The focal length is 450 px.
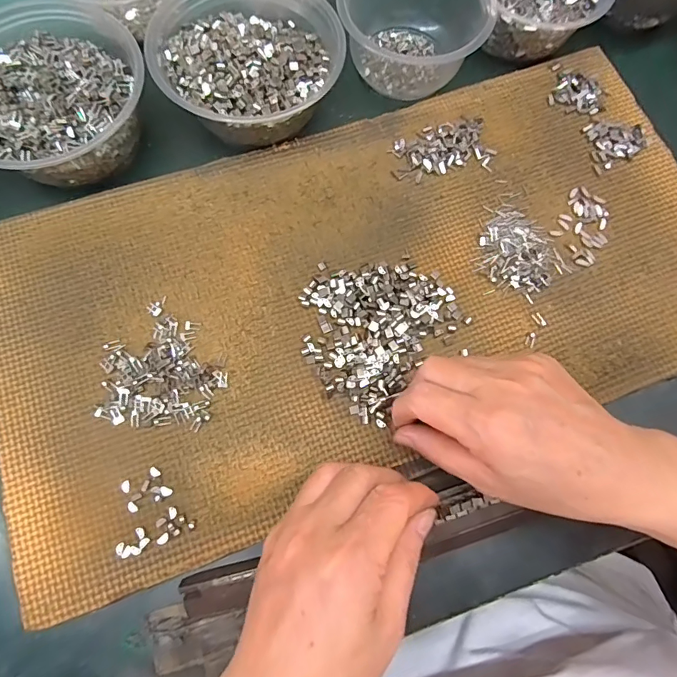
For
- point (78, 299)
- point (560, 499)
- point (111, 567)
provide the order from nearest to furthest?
1. point (560, 499)
2. point (111, 567)
3. point (78, 299)

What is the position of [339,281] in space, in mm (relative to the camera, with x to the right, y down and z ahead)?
(1, -40, 313)

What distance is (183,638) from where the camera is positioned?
264mm

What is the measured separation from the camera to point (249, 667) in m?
0.21

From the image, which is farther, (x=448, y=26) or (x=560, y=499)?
(x=448, y=26)

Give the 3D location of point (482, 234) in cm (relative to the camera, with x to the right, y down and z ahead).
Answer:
(10.6, -7.7, 33.2)

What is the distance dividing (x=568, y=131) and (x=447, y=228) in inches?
5.39

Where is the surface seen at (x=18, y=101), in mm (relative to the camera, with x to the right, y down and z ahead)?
(-218, -162, 294)

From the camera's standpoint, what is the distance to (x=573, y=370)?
313 mm

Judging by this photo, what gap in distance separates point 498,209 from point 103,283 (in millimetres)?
293

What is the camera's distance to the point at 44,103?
0.29 m

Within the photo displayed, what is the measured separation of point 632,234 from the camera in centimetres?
33.8

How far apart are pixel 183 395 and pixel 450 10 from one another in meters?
0.36

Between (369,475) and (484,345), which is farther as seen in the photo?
(484,345)

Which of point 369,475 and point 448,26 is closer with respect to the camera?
point 369,475

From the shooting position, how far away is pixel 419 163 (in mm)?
343

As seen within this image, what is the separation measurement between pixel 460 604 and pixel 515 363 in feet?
0.50

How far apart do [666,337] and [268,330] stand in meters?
0.28

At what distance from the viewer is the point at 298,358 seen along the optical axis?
30.3 centimetres

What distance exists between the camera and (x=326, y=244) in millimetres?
326

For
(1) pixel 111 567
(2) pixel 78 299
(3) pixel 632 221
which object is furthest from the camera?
(3) pixel 632 221

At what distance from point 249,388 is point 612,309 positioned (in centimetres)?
26.0

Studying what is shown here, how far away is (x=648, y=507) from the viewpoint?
22.0cm
